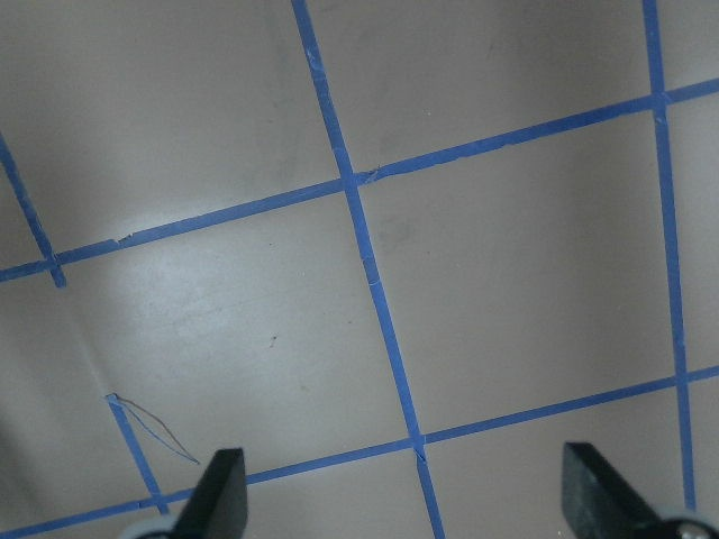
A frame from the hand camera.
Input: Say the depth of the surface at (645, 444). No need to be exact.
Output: 479 millimeters.
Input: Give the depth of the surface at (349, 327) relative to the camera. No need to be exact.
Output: 438 millimeters.
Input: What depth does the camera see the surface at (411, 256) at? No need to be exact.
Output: 421 millimeters.
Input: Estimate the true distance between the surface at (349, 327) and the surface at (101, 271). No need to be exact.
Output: 206 millimeters.
